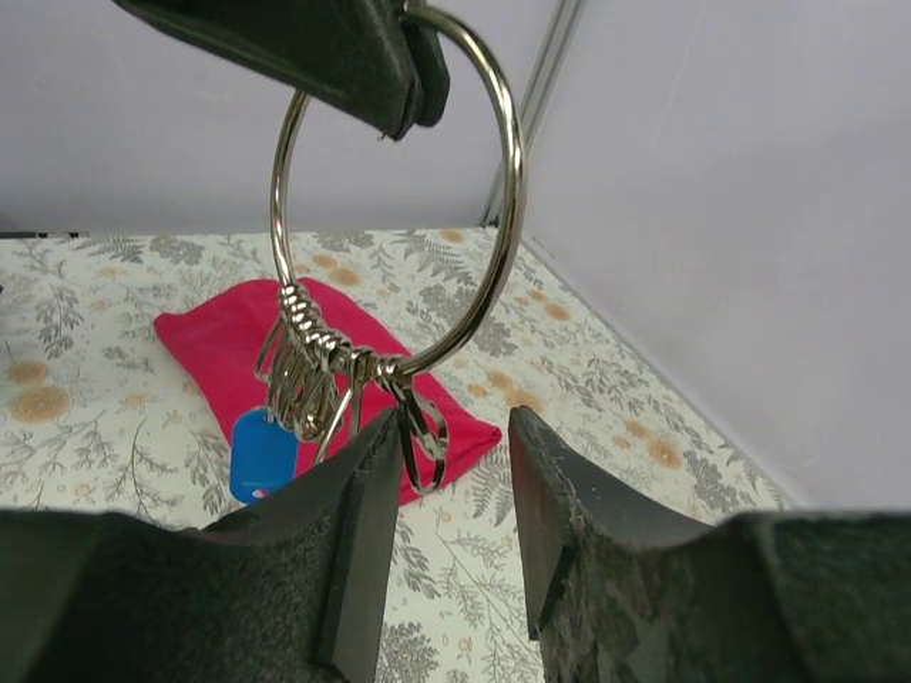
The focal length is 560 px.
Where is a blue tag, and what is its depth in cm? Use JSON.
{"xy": [264, 448], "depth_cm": 18.9}
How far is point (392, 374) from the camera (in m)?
0.141
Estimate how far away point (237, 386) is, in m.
0.493
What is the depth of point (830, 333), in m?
0.605
